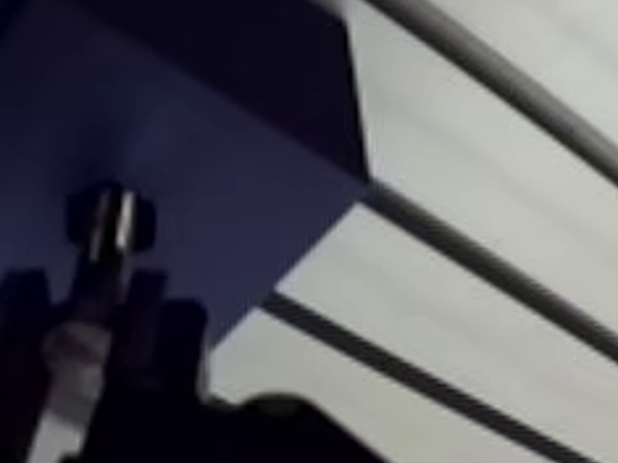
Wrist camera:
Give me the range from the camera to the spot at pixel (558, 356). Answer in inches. around 13.0 inches
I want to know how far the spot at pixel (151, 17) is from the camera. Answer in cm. around 18.6 centimeters
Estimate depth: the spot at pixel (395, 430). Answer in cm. around 35.0 centimeters
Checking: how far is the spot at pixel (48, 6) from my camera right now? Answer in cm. around 17.0 centimeters
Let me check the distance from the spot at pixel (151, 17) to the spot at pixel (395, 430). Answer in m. around 0.207 meters
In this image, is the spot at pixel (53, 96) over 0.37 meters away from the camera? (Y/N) N
